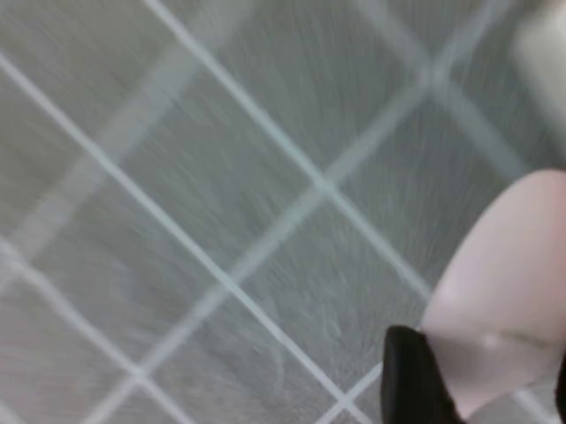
Question: Need depth of pixel [538, 142] from the camera. (Unit: cm)
Answer: 17.0cm from the camera.

Question: Need depth of pixel [369, 268] from the camera. (Unit: cm)
Answer: 17.6cm from the camera.

Question: Need depth of pixel [106, 189] from the camera. (Unit: cm)
Answer: 17.5cm from the camera.

Question: Need depth of pixel [255, 221] from the camera. (Unit: cm)
Answer: 17.6cm from the camera.

Question: Need depth of pixel [84, 227] from the camera. (Unit: cm)
Answer: 17.6cm from the camera.

Question: Need depth of pixel [378, 368] from the camera. (Unit: cm)
Answer: 17.9cm from the camera.

Question: I'm wondering how far pixel [369, 268] is from pixel [255, 221]. (Unit: cm)
Answer: I get 4.1cm.

